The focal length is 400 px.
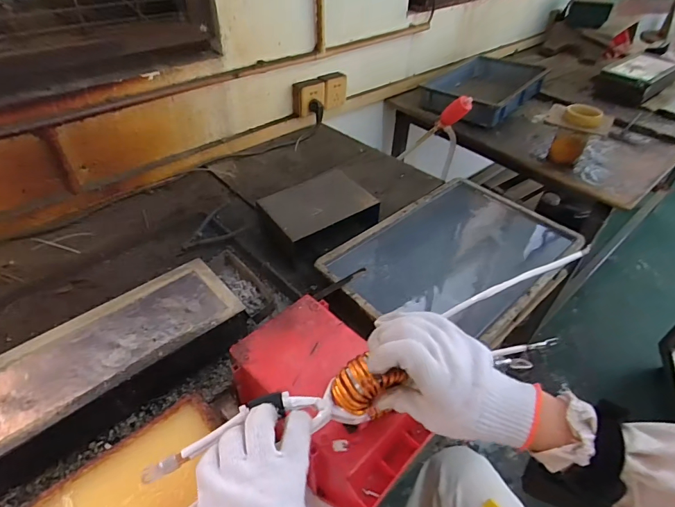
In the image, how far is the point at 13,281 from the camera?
2.412ft

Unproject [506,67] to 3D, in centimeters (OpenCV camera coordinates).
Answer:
(65.2, -71.8, 155.5)

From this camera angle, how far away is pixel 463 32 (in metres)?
1.569

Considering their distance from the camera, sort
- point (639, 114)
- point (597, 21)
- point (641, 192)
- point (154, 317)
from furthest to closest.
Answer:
point (597, 21) → point (639, 114) → point (641, 192) → point (154, 317)

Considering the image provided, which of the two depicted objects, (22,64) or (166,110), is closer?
(22,64)

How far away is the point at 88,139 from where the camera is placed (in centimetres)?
86.0

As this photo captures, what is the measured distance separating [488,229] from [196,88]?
745mm

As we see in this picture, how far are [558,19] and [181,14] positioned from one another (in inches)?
75.39

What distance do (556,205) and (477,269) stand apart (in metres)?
1.289

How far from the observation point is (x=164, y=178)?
1.002 m

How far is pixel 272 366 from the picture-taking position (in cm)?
48.2

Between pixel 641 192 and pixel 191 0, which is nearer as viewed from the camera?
pixel 191 0

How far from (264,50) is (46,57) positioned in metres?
0.483

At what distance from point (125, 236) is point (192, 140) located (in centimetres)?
32.6

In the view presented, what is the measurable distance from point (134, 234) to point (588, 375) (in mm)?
1649

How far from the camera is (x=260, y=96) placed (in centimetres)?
109.9

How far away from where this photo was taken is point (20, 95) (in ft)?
2.470

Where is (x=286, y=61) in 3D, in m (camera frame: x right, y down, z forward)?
(-0.139, -0.525, 1.099)

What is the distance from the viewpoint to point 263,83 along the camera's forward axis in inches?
42.81

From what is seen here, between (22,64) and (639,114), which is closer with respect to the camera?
(22,64)

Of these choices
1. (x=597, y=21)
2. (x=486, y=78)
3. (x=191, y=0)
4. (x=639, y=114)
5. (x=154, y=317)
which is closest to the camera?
(x=154, y=317)

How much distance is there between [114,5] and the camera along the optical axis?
2.561 feet

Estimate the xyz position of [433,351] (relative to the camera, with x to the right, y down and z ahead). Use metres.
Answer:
(0.079, 0.081, 0.332)
